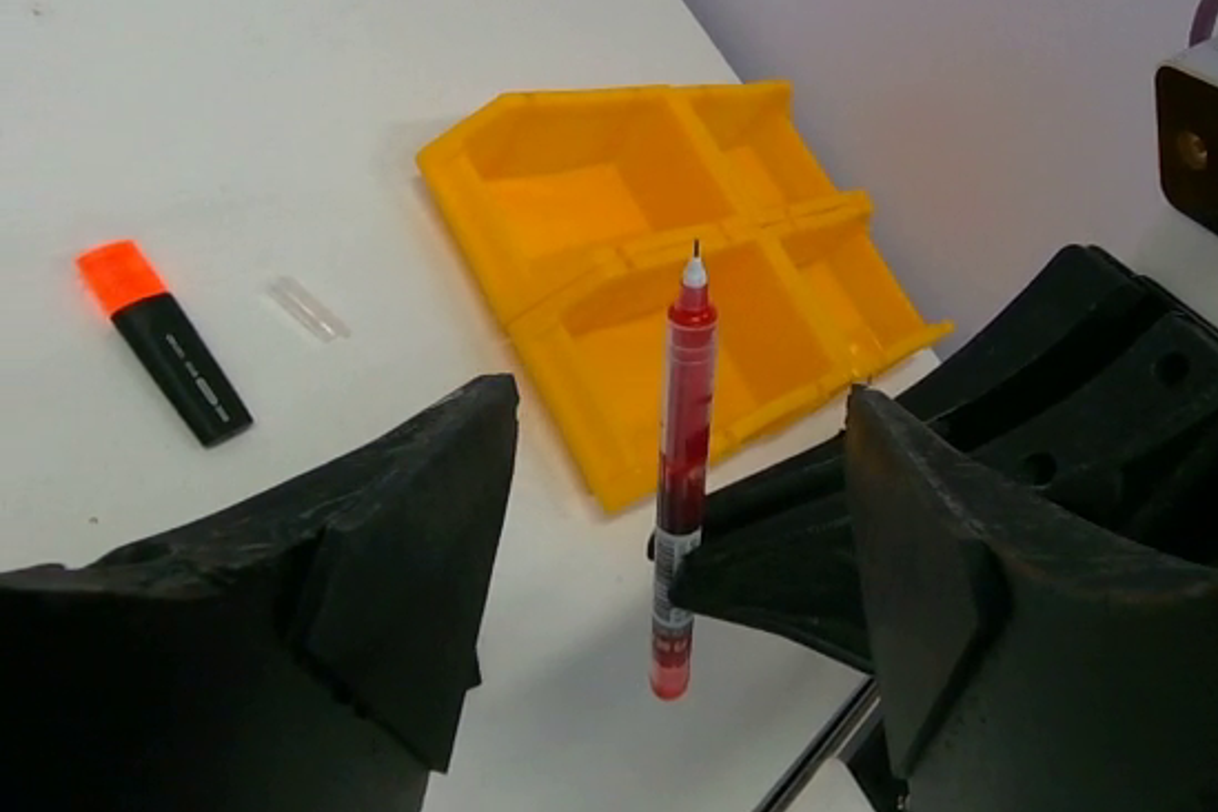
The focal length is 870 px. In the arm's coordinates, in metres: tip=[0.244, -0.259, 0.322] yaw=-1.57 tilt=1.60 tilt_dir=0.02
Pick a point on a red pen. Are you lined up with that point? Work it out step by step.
Red pen: pixel (693, 318)
Where the gripper would land, going straight down: (251, 766)
Gap right in the picture ≈ -0.002 m
Gap up in the picture ≈ 0.013 m
Picture right, in the arm's axes = (cos(yaw), sin(yaw)) = (cos(-1.57), sin(-1.57)) = (0.001, -1.000)
Picture up, in the arm's axes = (-sin(yaw), cos(yaw)) = (1.000, 0.001)
Move = gap right × picture right + gap up × picture up = -0.002 × (0.001, -1.000) + 0.013 × (1.000, 0.001) = (0.013, 0.002) m
Target = tip + move = (0.244, -0.259) + (0.013, 0.002) = (0.257, -0.257) m
Distance to move = √(0.013² + 0.002²) = 0.013 m
Lined up (within 0.02 m)? 0.013 < 0.02, so yes
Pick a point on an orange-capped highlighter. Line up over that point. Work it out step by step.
Orange-capped highlighter: pixel (116, 269)
Where the gripper would land, going straight down: (251, 766)
Gap right in the picture ≈ -0.128 m
Gap up in the picture ≈ 0.182 m
Picture right, in the arm's axes = (cos(yaw), sin(yaw)) = (cos(-1.57), sin(-1.57)) = (0.001, -1.000)
Picture up, in the arm's axes = (-sin(yaw), cos(yaw)) = (1.000, 0.001)
Move = gap right × picture right + gap up × picture up = -0.128 × (0.001, -1.000) + 0.182 × (1.000, 0.001) = (0.182, 0.128) m
Target = tip + move = (0.244, -0.259) + (0.182, 0.128) = (0.426, -0.131) m
Distance to move = √(0.182² + 0.128²) = 0.223 m
Lined up before moving (within 0.02 m)? 0.223 ≥ 0.02, so no
